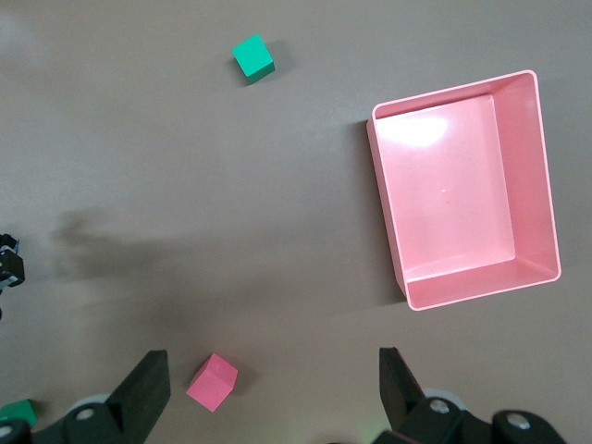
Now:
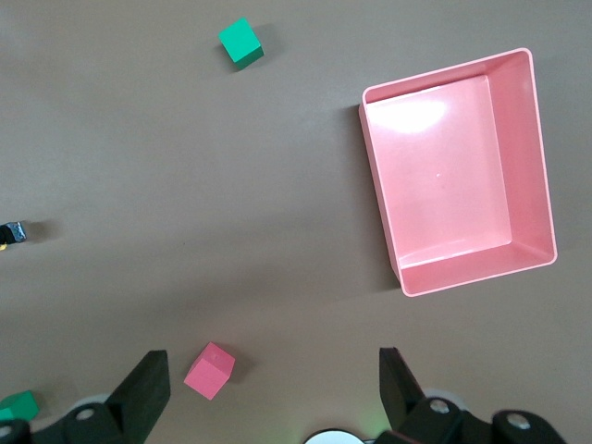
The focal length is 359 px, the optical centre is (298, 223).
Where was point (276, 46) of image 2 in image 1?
[287, 62]
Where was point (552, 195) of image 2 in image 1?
[555, 213]
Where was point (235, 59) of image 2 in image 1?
[247, 73]
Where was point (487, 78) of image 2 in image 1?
[492, 97]
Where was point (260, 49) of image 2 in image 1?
[272, 64]
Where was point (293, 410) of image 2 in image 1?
[295, 423]
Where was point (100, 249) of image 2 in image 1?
[106, 257]
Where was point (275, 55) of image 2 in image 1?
[286, 70]
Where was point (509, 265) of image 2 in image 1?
[513, 281]
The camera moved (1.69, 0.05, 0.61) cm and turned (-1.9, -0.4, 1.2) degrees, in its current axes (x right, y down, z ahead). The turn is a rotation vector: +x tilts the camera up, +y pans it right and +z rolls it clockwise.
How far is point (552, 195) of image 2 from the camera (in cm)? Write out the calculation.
In image 1: (555, 213)
Lens distortion: small
With the camera's turn undone = (555, 213) rotated by (1.9, 0.4, -1.2) degrees = (559, 196)
Parallax in x = 559 - 552 = 7 px, too small to triangulate
Depth by eye ≈ 62.4 cm
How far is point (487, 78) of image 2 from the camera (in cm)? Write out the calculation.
In image 1: (492, 97)
Lens distortion: small
With the camera's turn undone = (492, 97) rotated by (1.9, 0.4, -1.2) degrees = (495, 79)
Parallax in x = 495 - 487 = 8 px, too small to triangulate
Depth by eye ≈ 59.0 cm
